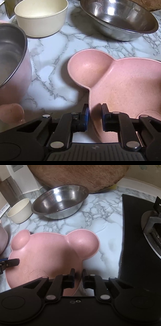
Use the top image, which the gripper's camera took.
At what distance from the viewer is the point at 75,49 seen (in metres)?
0.244

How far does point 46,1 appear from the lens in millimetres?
263

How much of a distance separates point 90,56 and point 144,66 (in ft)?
0.306

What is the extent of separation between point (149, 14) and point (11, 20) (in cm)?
36.8

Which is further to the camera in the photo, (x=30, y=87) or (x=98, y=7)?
(x=98, y=7)

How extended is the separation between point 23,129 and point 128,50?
0.251 metres

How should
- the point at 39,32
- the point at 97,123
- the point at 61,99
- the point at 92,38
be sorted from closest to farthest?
the point at 97,123, the point at 61,99, the point at 39,32, the point at 92,38

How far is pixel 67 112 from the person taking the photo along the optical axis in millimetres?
179

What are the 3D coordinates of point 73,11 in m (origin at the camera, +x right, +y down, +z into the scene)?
(-0.025, -0.187, 0.321)

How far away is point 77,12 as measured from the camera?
323 millimetres

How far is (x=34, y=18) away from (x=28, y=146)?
0.673 ft

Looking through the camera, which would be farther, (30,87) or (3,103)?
(30,87)

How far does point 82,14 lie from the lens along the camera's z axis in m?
0.317

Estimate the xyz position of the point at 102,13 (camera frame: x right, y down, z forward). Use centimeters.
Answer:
(5.4, -17.7, 30.6)

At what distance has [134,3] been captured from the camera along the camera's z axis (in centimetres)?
29.5

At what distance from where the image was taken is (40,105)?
18.0 cm

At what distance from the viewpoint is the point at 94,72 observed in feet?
0.646

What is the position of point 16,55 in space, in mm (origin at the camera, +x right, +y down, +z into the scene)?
(-98, -37, 177)

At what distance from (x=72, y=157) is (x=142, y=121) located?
0.057 meters

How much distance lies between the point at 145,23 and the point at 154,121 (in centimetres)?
28.5

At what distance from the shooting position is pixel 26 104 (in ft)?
0.581

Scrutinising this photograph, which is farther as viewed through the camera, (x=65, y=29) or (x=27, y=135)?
(x=65, y=29)

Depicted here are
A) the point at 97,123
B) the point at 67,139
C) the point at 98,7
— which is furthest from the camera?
the point at 98,7
